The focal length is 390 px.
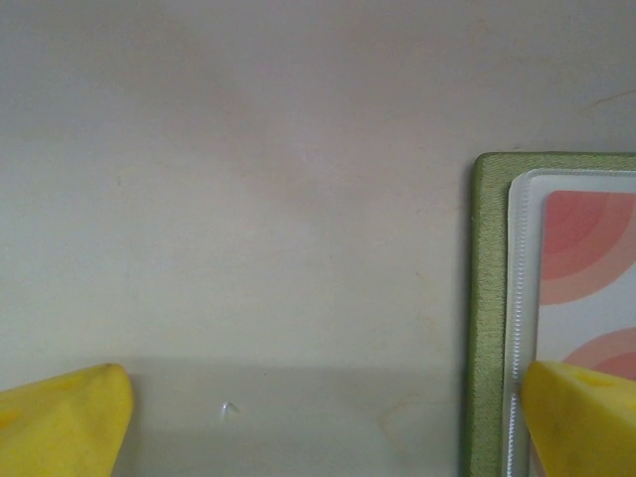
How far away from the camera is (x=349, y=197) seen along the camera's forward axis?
10.2 centimetres

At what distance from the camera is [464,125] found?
103 millimetres

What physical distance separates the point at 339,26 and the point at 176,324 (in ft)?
0.291

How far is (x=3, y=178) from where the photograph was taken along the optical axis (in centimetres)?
10.0

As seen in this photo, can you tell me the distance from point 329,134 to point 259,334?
2.17 inches

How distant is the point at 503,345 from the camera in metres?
0.104

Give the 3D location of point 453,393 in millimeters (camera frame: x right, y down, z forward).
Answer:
(36, 41, 103)

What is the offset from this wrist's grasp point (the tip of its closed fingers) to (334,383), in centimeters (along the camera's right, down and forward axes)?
(0.3, 0.3, 0.9)

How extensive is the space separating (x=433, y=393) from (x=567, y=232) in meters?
0.055

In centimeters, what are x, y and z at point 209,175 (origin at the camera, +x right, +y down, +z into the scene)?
(-2.8, -1.6, 10.1)

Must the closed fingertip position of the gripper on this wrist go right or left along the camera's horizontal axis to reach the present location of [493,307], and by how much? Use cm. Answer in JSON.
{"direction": "right", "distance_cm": 4.5}

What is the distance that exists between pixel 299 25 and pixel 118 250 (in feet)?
0.247

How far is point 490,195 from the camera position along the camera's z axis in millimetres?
103

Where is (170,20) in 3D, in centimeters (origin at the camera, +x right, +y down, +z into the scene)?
(-3.8, -5.6, 10.1)

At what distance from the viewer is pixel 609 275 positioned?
100 millimetres

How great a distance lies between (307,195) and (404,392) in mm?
58

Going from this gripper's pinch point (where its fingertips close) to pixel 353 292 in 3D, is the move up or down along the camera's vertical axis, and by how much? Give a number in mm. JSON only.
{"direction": "up", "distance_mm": 21}

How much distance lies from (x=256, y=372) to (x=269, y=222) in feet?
0.129

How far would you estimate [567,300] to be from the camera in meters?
0.103

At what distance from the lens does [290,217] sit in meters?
0.102

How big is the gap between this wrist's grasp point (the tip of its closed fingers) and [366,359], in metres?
0.015

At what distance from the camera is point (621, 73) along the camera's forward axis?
103 mm
